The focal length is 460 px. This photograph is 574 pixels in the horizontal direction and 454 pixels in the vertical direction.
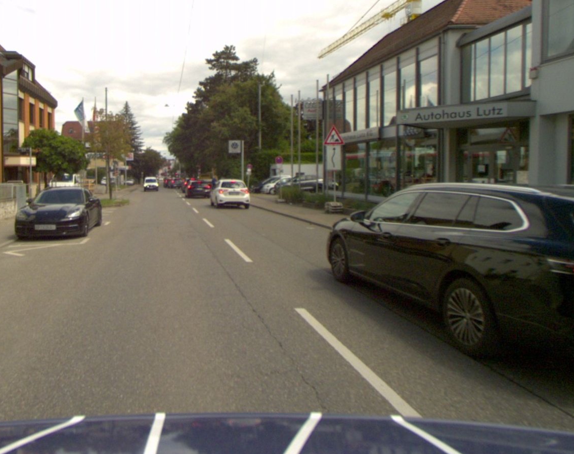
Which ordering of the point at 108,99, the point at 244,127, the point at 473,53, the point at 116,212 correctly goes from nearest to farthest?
the point at 473,53 → the point at 116,212 → the point at 108,99 → the point at 244,127

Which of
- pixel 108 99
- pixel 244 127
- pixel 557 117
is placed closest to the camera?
pixel 557 117

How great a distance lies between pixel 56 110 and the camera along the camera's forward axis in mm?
33061

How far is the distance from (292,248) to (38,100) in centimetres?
2618

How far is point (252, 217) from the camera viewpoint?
16.6m

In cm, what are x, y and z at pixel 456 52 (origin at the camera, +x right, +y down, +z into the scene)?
(544, -603, 1739)

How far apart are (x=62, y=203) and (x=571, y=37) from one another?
585 inches

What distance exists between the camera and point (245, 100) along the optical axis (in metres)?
54.5

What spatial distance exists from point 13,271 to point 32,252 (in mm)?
2150

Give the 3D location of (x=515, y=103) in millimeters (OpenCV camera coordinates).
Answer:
(5684, -3345, 14014)

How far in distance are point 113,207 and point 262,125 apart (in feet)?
103

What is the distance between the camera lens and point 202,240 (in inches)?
421

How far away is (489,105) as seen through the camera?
46.4 ft

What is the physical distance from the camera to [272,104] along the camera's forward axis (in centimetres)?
5245

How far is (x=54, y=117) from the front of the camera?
32.4 meters

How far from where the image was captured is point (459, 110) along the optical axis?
14.5m

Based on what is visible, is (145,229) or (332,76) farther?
(332,76)

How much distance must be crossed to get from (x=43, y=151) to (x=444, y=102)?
19940 millimetres

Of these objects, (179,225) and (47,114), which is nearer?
(179,225)

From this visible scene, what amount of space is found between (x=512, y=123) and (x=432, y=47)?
4.75 metres

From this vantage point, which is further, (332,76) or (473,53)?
(332,76)

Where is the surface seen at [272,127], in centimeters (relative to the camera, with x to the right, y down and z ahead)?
(-214, -1134, 5302)

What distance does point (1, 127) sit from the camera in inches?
833
